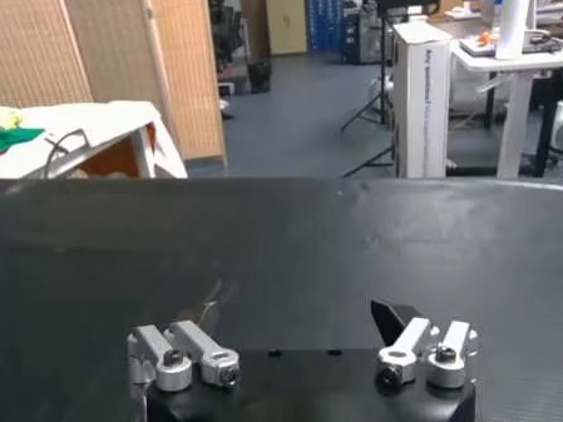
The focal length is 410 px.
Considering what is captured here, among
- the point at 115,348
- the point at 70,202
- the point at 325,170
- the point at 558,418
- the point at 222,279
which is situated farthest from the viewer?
the point at 325,170

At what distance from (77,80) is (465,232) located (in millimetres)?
2386

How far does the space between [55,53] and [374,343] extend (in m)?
2.44

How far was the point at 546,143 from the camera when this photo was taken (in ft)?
6.70

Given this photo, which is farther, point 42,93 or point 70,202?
point 42,93

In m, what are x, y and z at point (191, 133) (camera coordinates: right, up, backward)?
(-0.576, 0.495, -2.629)

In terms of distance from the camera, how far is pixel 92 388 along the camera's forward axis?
0.995 feet

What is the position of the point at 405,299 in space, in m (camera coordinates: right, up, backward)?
(0.105, -0.075, -0.351)

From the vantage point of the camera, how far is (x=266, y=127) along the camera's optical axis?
3.60 m

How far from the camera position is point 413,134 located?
121.0 centimetres

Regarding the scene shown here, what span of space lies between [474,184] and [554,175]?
6.856 feet

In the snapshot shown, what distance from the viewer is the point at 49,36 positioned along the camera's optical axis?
2128mm

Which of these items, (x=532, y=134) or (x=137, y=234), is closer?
(x=137, y=234)

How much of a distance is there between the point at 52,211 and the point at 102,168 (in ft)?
2.75

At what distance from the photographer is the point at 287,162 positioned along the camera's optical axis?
2839 mm

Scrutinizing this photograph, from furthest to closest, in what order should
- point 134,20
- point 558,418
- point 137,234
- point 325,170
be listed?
point 325,170 → point 134,20 → point 137,234 → point 558,418

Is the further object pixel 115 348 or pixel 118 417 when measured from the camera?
pixel 115 348

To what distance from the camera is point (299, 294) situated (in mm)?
372

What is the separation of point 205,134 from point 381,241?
7.849 ft

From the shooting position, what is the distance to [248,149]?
3.12m

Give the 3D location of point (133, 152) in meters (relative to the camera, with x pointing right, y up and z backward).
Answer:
(-0.463, 0.184, -1.285)

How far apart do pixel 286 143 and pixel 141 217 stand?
106.33 inches

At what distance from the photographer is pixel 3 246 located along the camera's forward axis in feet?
1.69
